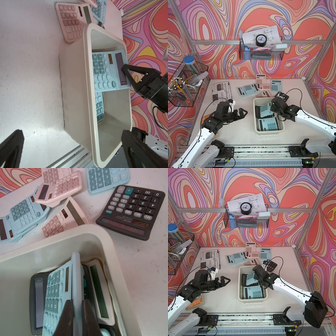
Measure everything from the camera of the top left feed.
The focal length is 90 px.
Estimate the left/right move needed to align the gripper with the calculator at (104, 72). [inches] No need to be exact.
Right 3 in
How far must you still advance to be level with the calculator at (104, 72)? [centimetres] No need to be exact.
22 cm
